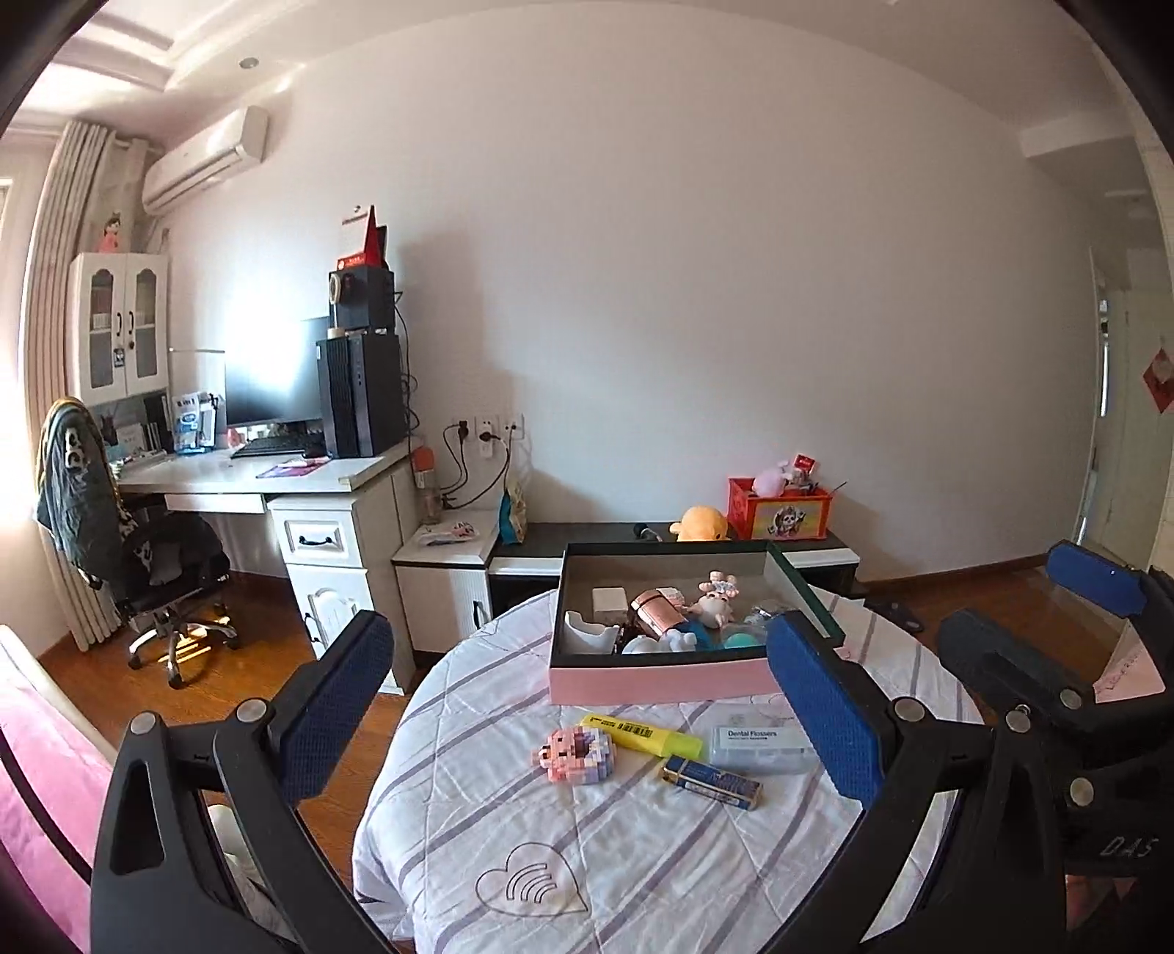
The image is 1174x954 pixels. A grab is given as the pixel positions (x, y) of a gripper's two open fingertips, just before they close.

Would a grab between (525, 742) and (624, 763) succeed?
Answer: Yes

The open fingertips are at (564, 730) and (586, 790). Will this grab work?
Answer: Yes

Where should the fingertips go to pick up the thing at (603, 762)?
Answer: [[557, 724], [601, 796]]

